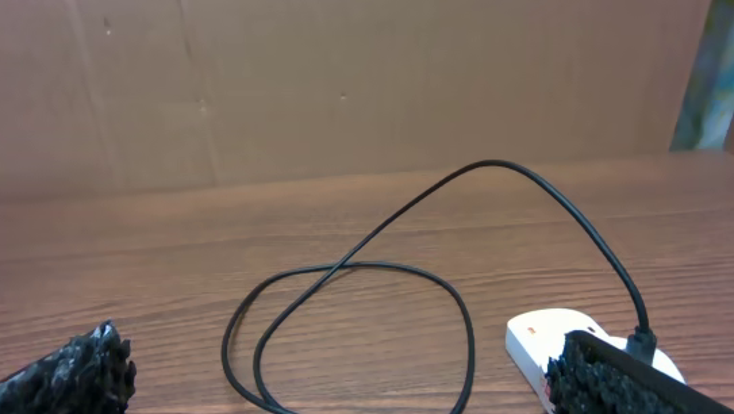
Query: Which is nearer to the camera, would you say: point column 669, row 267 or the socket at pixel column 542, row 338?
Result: the socket at pixel column 542, row 338
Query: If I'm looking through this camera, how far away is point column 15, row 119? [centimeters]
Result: about 57.1 cm
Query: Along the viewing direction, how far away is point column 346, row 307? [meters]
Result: about 0.383 m
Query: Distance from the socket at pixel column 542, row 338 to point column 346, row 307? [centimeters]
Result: about 15.7 cm
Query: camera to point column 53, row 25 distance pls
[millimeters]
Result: about 523 mm
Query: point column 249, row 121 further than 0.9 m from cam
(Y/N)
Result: N
